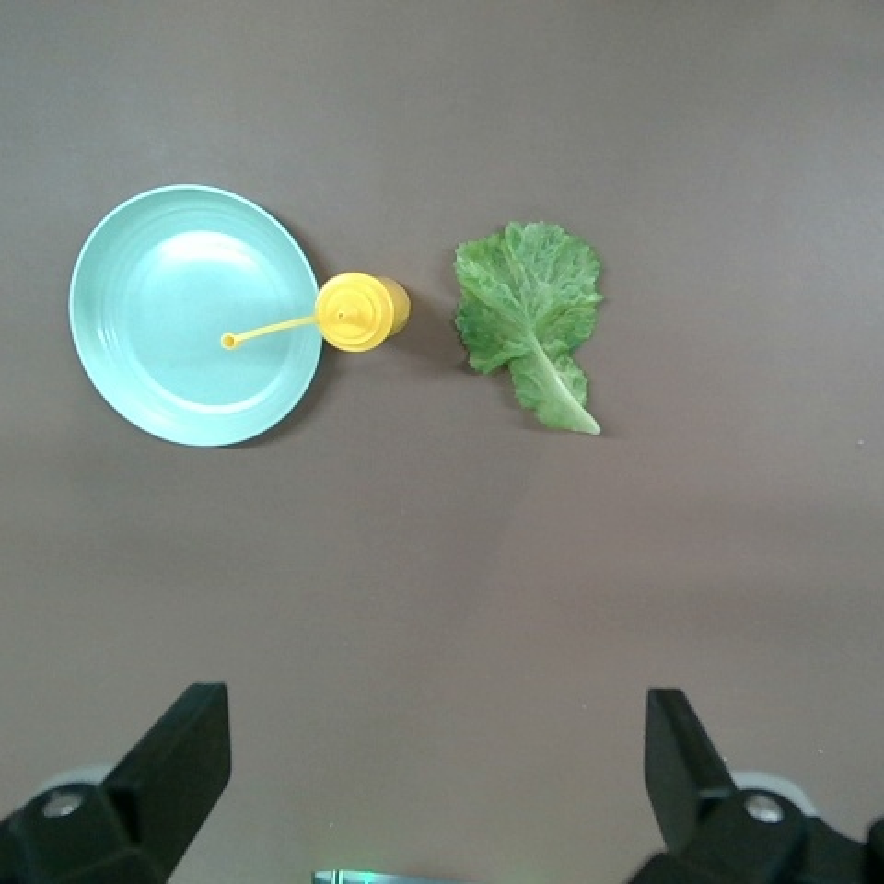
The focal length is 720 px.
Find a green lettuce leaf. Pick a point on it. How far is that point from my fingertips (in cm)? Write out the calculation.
Where the fingertips would meet: at (443, 704), depth ≈ 16.4 cm
Green lettuce leaf: at (529, 302), depth ≈ 54.4 cm
Ahead = object depth - fingertip depth = 54.4 - 16.4 = 38.0 cm
Right of the fingertips ≈ 4.0 cm
Down from the fingertips ≈ -16.8 cm
Distance = sqrt(ahead^2 + right^2 + down^2) = sqrt(38.0^2 + 4.0^2 + (-16.8)^2) = 41.7 cm
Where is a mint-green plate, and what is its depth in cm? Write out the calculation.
Location: (188, 266)
Edges: (196, 186), (196, 444)
Size in pixels = 444 - 186 = 258 px
Actual size ≈ 19.9 cm
Depth = focal length * actual size / size in pixels = 720 * 19.9 / 258 = 55.5 cm
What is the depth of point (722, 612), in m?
0.607
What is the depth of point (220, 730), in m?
0.145
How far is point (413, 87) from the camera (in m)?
0.534
